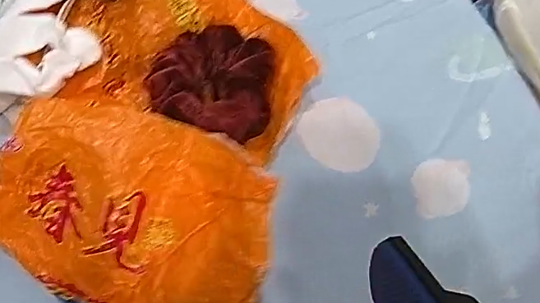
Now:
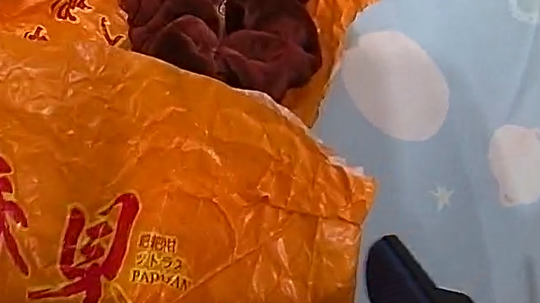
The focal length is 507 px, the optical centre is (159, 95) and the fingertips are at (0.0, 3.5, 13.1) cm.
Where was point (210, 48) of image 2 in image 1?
[197, 111]
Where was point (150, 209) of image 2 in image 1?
[155, 204]
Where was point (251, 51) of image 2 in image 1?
[222, 112]
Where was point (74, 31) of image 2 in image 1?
[116, 102]
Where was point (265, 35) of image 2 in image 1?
[232, 103]
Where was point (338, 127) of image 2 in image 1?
[288, 162]
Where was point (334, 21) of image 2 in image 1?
[286, 92]
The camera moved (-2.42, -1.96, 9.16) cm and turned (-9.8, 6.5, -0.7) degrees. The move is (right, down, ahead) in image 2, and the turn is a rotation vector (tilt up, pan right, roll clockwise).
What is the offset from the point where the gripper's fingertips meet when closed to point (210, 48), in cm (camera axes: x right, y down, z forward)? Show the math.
Same point in image 1: (197, 111)
Lens distortion: small
Corrected for the turn = (197, 111) rotated by (9.8, -6.5, 0.7) degrees = (140, 24)
Disparity in x = 140 − 210 = -70 px
Pixels from centre = 140 − 159 = -19 px
Depth = (focal length × move right − pixels from centre × move ahead) ÷ disparity = (507 × (-2.42) − (-19) × 9.16) ÷ (-70) = (-1226.94 − (-174.04)) ÷ (-70) = -1052.9 ÷ (-70) = 15.0 cm
Right of the camera = (x − centre x) × depth ÷ focal length = (210 − 159) × 15.0 ÷ 507 = 1.5 cm
Down from the camera = (y − centre y) × depth ÷ focal length = (48 − 95) × 15.0 ÷ 507 = -1.4 cm
From the fingertips = (right, down, depth) − fingertips = (1.5, -1.4, 15.0) − (0.0, 3.5, 13.1) = (1.5, -4.9, 1.9) cm
Is that point where the fingertips would close? no
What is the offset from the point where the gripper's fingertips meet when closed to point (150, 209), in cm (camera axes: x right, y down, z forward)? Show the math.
Same point in image 1: (155, 204)
Lens distortion: small
Corrected for the turn = (155, 204) rotated by (9.8, -6.5, 0.7) degrees = (97, 116)
Disparity in y = 116 − 209 = -93 px
Pixels from centre = 116 − 95 = 21 px
Depth = (focal length × move down − pixels from centre × move ahead) ÷ disparity = (507 × (-1.96) − 21 × 9.16) ÷ (-93) = (-993.72 − 192.36) ÷ (-93) = -1186.08 ÷ (-93) = 12.8 cm
Right of the camera = (x − centre x) × depth ÷ focal length = (150 − 159) × 12.8 ÷ 507 = -0.2 cm
Down from the camera = (y − centre y) × depth ÷ focal length = (209 − 95) × 12.8 ÷ 507 = 2.9 cm
From the fingertips = (right, down, depth) − fingertips = (-0.2, 2.9, 12.8) − (0.0, 3.5, 13.1) = (-0.2, -0.6, -0.3) cm
Is that point where the fingertips would close? yes
